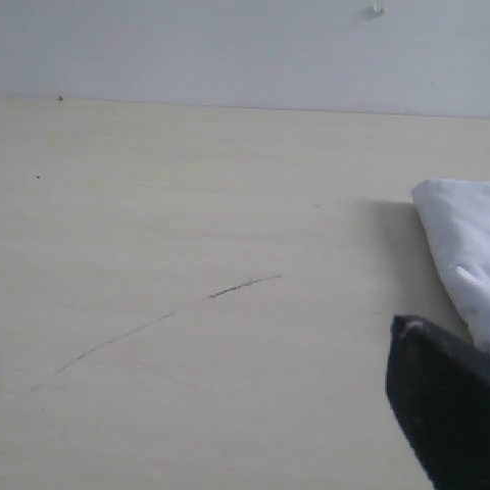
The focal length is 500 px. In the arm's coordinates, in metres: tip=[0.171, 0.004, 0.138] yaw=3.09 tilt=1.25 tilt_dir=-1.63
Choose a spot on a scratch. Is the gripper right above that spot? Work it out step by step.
Scratch: pixel (165, 316)
Going straight down, the gripper lands: below the image
Gap right in the image ≈ -0.009 m
Gap up in the image ≈ 0.164 m
Image right, in the arm's axes = (cos(yaw), sin(yaw)) = (cos(3.09), sin(3.09)) = (-0.999, 0.052)
Image up, in the arm's axes = (-sin(yaw), cos(yaw)) = (-0.052, -0.999)
Move = gap right · image right + gap up · image up = -0.009 · (-0.999, 0.052) + 0.164 · (-0.052, -0.999) = (0.000, -0.164) m
Goal = tip + move = (0.171, 0.004) + (0.000, -0.164) = (0.171, -0.160) m
Distance to move = √(0.000² + (-0.164)²) = 0.164 m
Lined up (within 0.02 m)? 0.164 ≥ 0.02, so no
